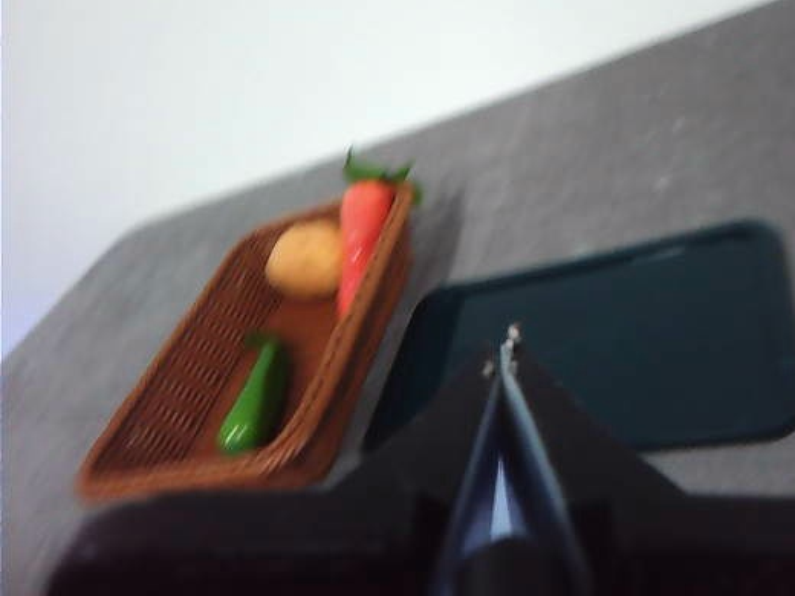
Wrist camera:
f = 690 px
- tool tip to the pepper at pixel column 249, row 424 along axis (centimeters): 26.6
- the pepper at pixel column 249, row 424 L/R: left
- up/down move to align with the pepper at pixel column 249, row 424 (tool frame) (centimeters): down: 20.8
